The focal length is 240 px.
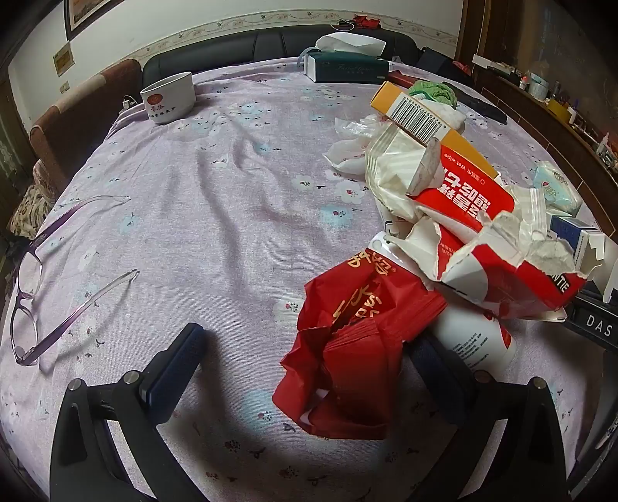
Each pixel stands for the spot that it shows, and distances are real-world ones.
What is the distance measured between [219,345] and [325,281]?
64 mm

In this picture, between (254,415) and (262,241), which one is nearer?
(254,415)

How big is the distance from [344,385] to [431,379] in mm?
38

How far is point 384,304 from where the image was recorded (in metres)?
0.093

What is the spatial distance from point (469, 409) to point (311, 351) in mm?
60

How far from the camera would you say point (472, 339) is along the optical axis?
0.084m

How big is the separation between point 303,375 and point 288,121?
258 mm

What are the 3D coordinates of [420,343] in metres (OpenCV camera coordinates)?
(0.049, 0.038, 0.091)

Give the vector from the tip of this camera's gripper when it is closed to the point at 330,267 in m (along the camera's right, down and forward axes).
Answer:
(0.013, -0.029, 0.004)

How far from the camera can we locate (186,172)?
0.610ft

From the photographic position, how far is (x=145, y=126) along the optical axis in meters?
0.270

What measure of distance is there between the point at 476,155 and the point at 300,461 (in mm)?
217

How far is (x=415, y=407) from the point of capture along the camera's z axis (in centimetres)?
9.0

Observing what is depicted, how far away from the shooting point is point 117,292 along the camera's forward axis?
0.122m

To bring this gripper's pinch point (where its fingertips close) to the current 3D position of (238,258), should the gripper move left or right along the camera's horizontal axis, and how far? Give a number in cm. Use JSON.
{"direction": "left", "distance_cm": 4.1}

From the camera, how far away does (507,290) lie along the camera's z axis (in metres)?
0.063

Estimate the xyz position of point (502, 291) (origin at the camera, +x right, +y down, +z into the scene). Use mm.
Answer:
(71, 12, 64)

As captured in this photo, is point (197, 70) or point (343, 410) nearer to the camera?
point (343, 410)

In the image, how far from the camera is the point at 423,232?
0.320ft

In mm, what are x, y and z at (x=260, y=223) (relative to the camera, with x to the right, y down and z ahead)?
(-31, -22, 152)

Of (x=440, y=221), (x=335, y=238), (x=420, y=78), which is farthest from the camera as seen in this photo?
(x=420, y=78)

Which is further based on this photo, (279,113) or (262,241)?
(279,113)

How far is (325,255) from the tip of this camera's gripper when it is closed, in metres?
0.038

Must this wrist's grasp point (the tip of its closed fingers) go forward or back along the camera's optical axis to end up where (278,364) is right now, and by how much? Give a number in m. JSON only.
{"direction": "back", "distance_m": 0.026}

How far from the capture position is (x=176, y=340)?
8.9cm

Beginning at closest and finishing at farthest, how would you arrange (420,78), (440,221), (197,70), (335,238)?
(440,221) < (335,238) < (420,78) < (197,70)

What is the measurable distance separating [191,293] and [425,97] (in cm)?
31.1
